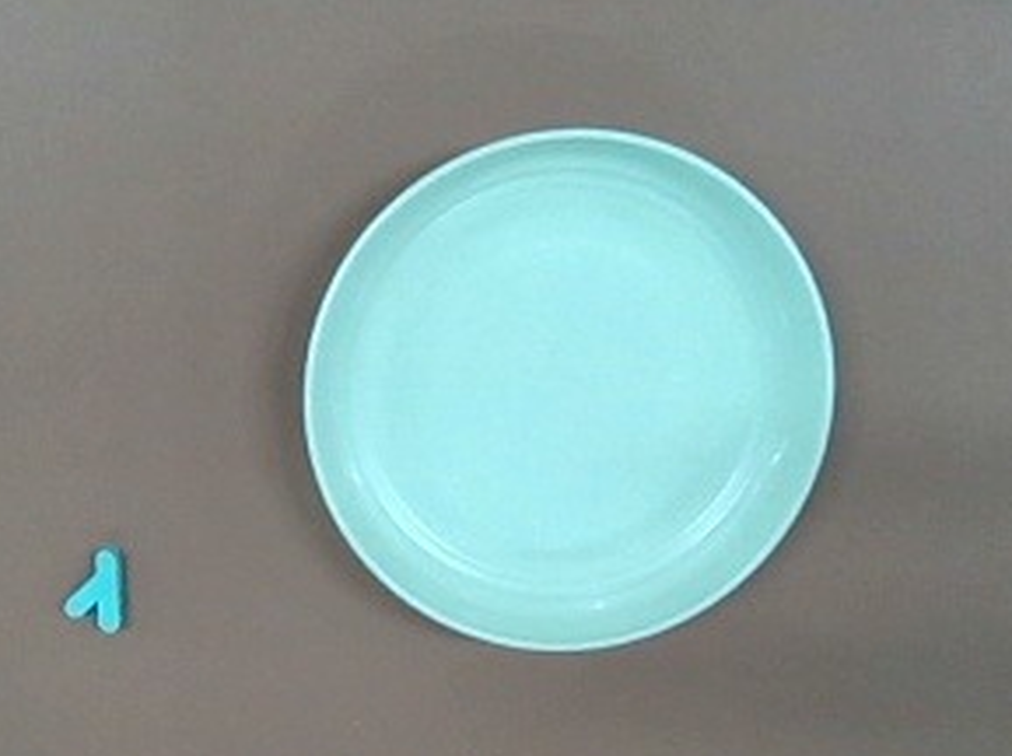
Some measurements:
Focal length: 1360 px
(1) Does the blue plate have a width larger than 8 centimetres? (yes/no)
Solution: Yes.
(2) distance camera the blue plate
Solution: Depth: 52.4 centimetres.
